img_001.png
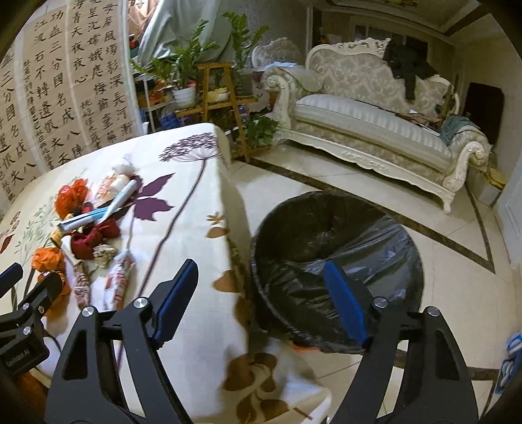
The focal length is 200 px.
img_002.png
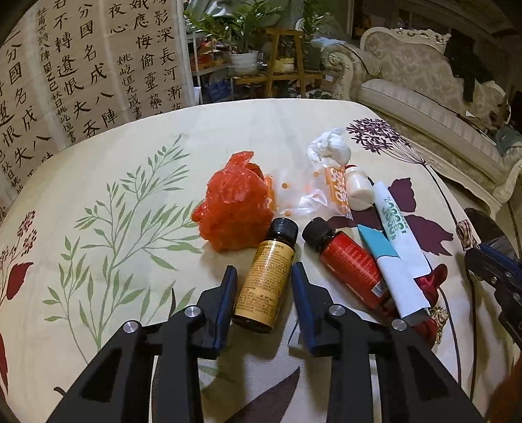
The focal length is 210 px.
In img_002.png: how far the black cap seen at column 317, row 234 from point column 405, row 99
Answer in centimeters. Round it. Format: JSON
{"estimate_cm": 148}
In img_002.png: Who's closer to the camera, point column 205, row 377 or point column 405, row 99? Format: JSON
{"estimate": "point column 205, row 377"}
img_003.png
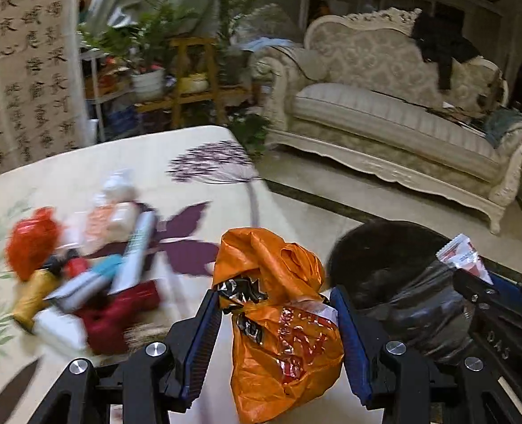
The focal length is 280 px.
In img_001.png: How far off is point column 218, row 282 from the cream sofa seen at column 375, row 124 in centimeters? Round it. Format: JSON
{"estimate_cm": 141}
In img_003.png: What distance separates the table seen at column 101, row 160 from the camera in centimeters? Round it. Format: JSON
{"estimate_cm": 36}
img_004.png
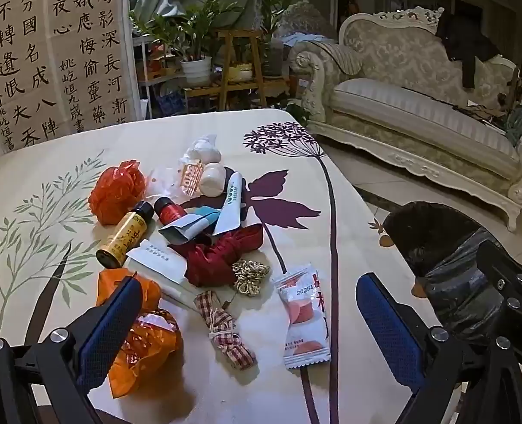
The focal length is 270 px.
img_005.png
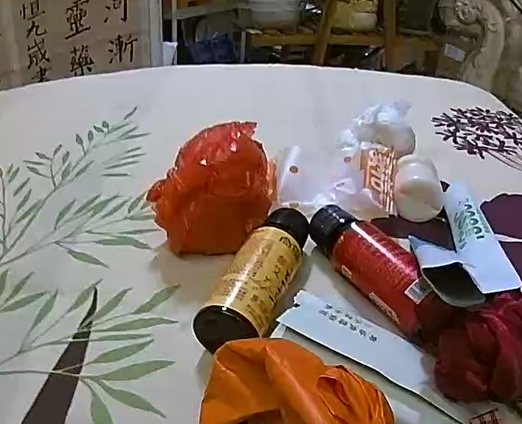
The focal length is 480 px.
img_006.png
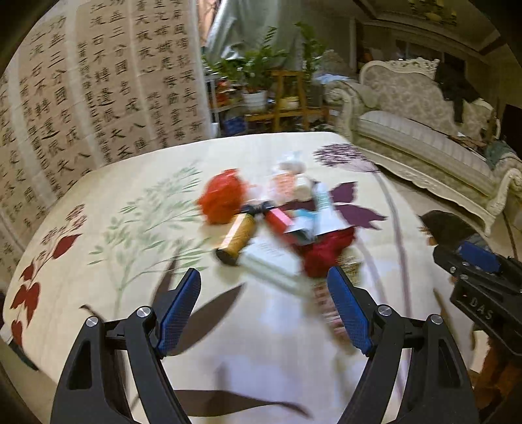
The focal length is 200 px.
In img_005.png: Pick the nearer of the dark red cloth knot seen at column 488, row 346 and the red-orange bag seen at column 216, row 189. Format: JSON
{"estimate": "dark red cloth knot"}
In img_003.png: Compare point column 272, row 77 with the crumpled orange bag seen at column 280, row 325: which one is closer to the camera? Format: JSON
{"estimate": "crumpled orange bag seen at column 280, row 325"}
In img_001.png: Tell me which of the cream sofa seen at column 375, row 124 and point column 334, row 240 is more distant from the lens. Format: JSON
{"estimate": "cream sofa seen at column 375, row 124"}
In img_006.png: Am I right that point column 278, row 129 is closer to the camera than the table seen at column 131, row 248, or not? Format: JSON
{"estimate": false}
